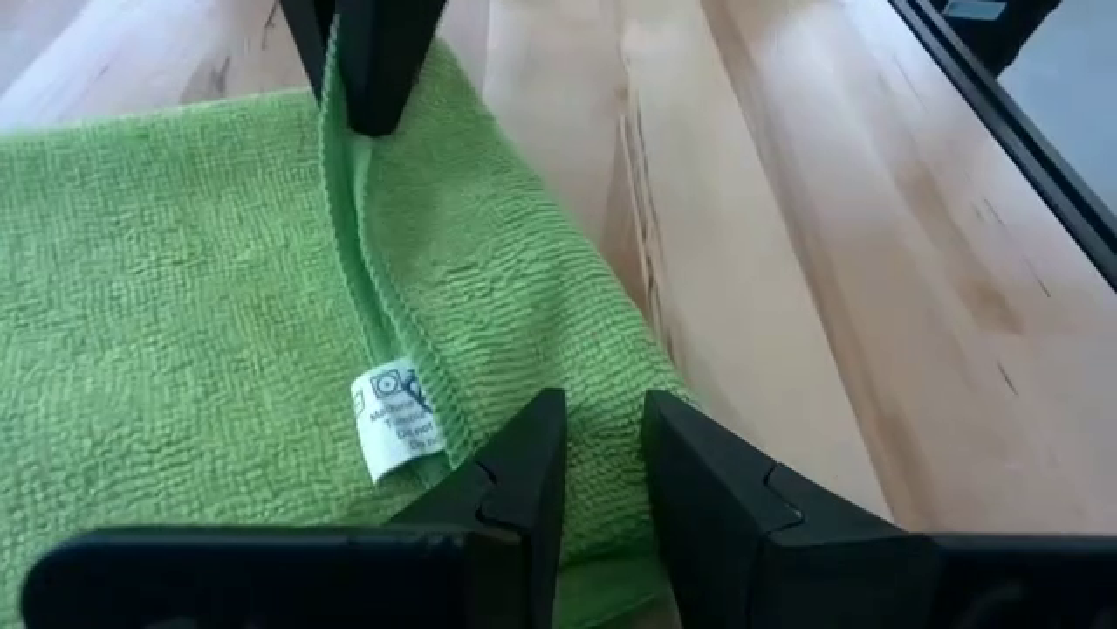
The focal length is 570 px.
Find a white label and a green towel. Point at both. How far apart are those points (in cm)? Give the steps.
White label: at (397, 428), depth ≈ 10.6 cm
Green towel: at (250, 252), depth ≈ 13.3 cm
Offset across the image ≈ 5.6 cm
Depth offset = 13.3 - 10.6 = 2.7 cm
Total distance = √(offset across the image² + depth offset²) = √(5.6² + 2.7²) = 6.2 cm
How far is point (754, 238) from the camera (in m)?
0.159
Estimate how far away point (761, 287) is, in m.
0.149
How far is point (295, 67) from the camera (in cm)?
18.1
